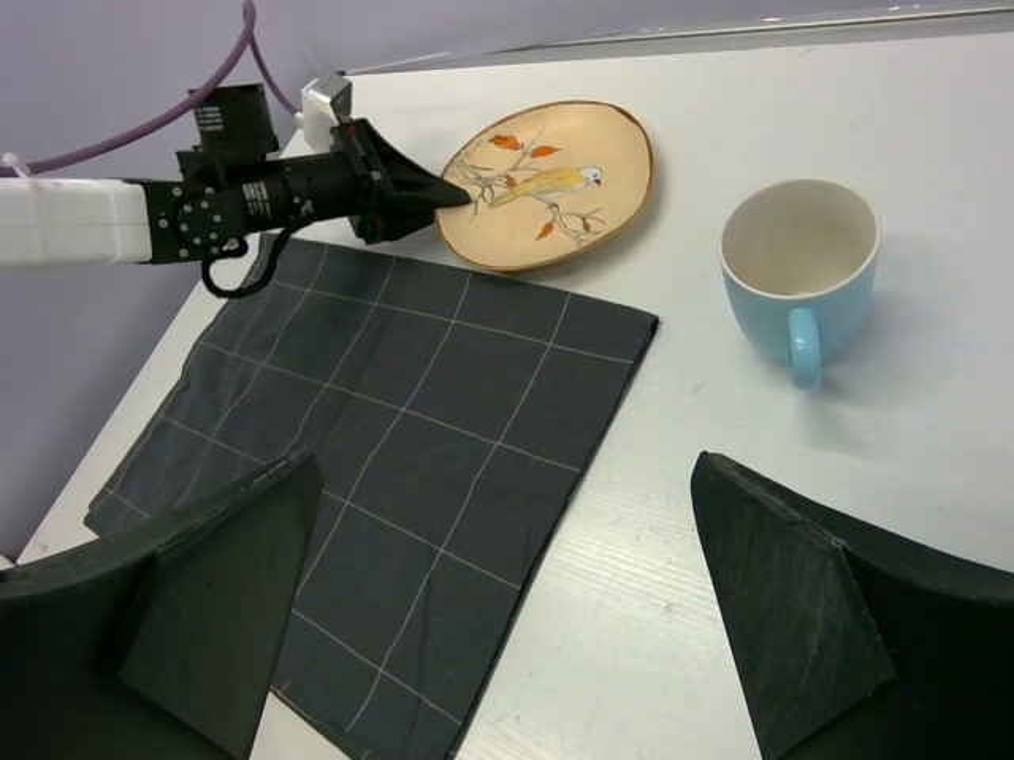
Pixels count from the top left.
How wide should I open the fingers to get around the light blue mug @ [800, 241], in m? Tell me briefly.
=> Something like 0.092 m.
Is the placemat @ [452, 395] or the light blue mug @ [800, 241] the nearer one? Tell me briefly.
=> Going with the light blue mug.
Estimate the camera's range to the round tan plate @ [555, 178]. Answer in m. Tell me briefly.
=> 0.562 m from the camera.
